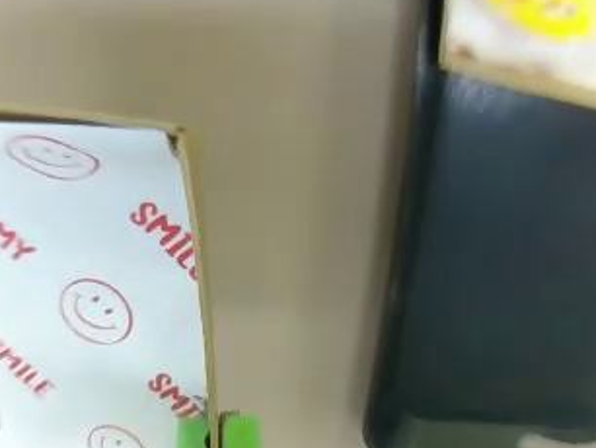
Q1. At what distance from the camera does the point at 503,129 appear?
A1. 35.6 cm

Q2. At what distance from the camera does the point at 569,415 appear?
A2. 41.2 cm

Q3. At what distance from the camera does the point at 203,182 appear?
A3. 36.8 cm

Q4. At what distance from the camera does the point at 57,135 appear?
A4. 11.9 cm

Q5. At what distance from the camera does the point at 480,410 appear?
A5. 40.7 cm

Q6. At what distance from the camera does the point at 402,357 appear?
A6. 39.3 cm

